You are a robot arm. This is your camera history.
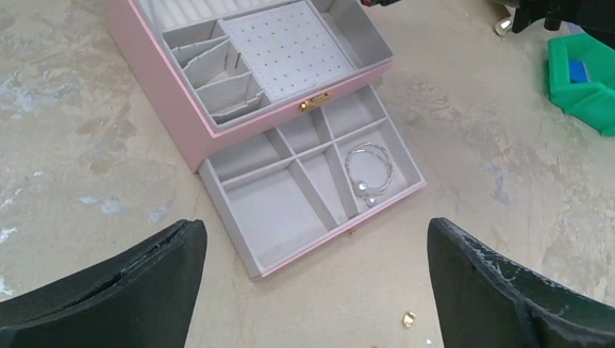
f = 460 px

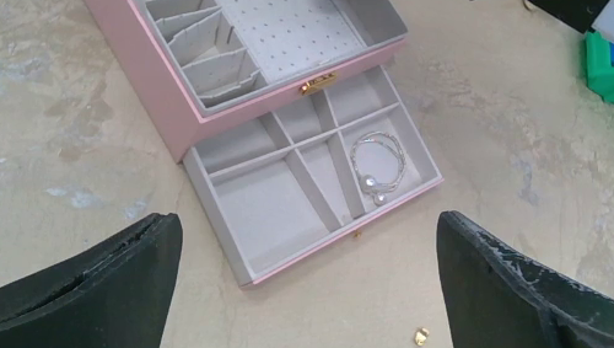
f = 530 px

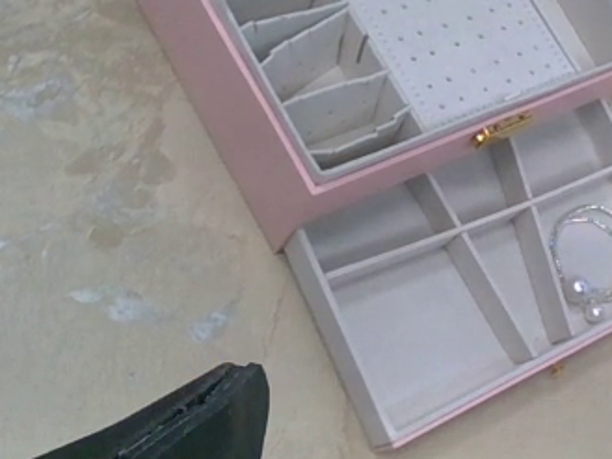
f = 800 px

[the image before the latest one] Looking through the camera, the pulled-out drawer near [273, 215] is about 444 millimeters away.
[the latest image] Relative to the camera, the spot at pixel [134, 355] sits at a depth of 389 millimeters.
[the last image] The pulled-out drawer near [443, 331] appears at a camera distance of 421 millimeters.
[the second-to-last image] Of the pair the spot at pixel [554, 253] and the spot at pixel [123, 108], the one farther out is the spot at pixel [554, 253].
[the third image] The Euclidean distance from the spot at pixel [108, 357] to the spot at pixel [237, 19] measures 165 millimeters.
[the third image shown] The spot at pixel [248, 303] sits 409 millimeters from the camera.
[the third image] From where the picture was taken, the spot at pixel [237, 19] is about 393 millimeters away.
